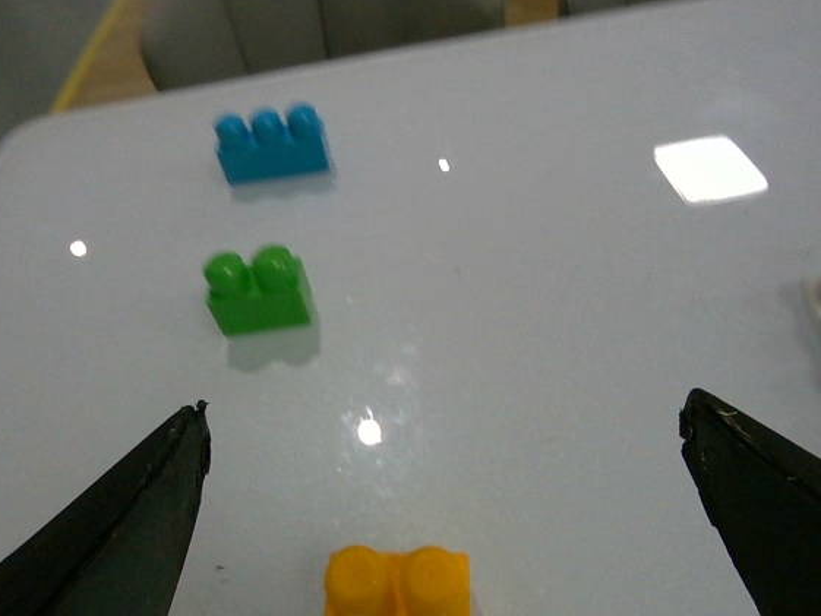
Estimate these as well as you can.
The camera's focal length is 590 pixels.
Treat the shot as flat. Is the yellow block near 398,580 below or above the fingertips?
Below
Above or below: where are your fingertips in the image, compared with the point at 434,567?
Above
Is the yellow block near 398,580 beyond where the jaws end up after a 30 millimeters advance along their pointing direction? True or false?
True
